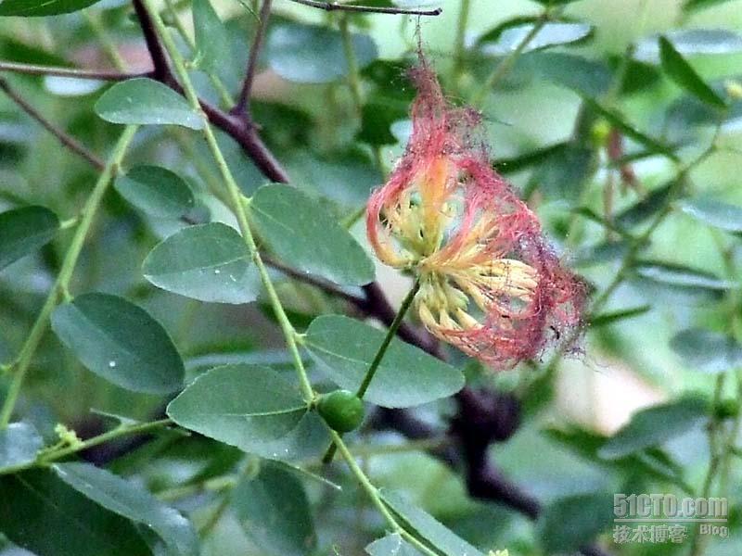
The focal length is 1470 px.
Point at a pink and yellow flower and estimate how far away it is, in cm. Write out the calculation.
Position in the image: (469, 240)
Edges: (414, 70), (528, 357)
Apparent size = √((528 − 414)² + (357 − 70)²) = 309 px
Real size ≈ 5.5 cm
Distance from the camera = focal length × real size / apparent size = 1470 × 5.5 / 309 = 26.2 cm
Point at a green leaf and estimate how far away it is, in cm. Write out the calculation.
Position in the image: (247, 410)
Edges: (180, 394), (325, 436)
Apparent size = √((325 − 180)² + (436 − 394)²) = 151 px
Real size ≈ 2.6 cm
Distance from the camera = focal length × real size / apparent size = 1470 × 2.6 / 151 = 25.3 cm
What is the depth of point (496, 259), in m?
0.261
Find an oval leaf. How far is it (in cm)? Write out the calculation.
Position in the image: (390, 374)
Edges: (307, 334), (454, 393)
Apparent size = √((454 − 307)² + (393 − 334)²) = 158 px
Real size ≈ 3.0 cm
Distance from the camera = focal length × real size / apparent size = 1470 × 3.0 / 158 = 27.9 cm
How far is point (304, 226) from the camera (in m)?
0.281
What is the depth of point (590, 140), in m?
0.403
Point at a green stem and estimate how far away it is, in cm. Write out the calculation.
Position in the image: (379, 355)
Edges: (324, 462), (418, 281)
Apparent size = √((418 − 324)² + (462 − 281)²) = 204 px
Real size ≈ 3.5 cm
Distance from the camera = focal length × real size / apparent size = 1470 × 3.5 / 204 = 25.2 cm
